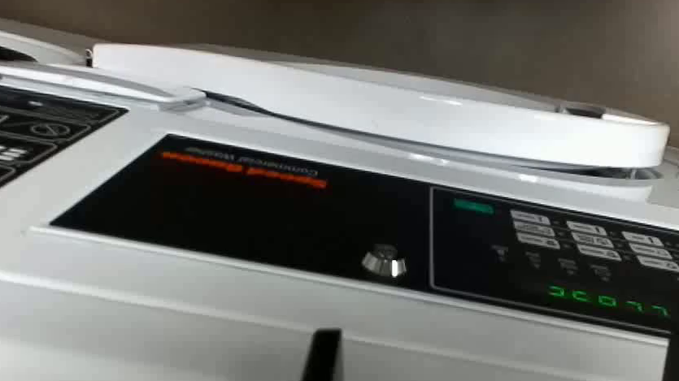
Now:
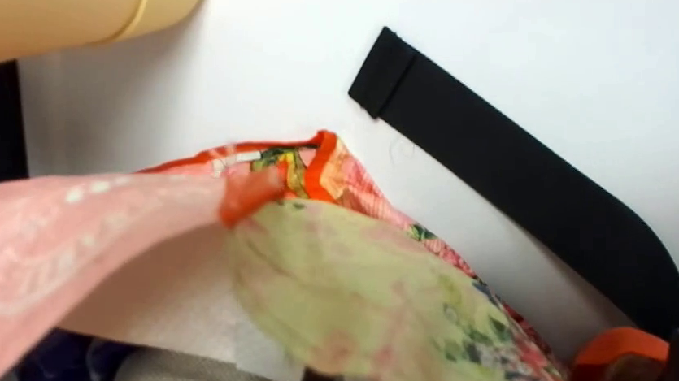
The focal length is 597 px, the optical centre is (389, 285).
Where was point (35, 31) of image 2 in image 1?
out of view
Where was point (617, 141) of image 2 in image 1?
out of view
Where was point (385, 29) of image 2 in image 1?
out of view
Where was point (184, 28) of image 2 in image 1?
out of view
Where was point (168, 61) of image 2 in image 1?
out of view
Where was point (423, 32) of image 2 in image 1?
out of view
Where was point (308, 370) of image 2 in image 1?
on the gripper
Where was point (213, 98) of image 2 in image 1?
out of view
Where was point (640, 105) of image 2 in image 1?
out of view
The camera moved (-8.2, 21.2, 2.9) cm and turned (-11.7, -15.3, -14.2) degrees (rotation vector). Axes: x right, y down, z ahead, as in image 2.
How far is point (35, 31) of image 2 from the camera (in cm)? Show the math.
Same point in image 1: out of view, so can't triangulate
Depth by eye ≈ 22.9 cm
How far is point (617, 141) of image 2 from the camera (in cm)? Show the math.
Same point in image 1: out of view, so can't triangulate
Depth by eye ≈ 26.9 cm
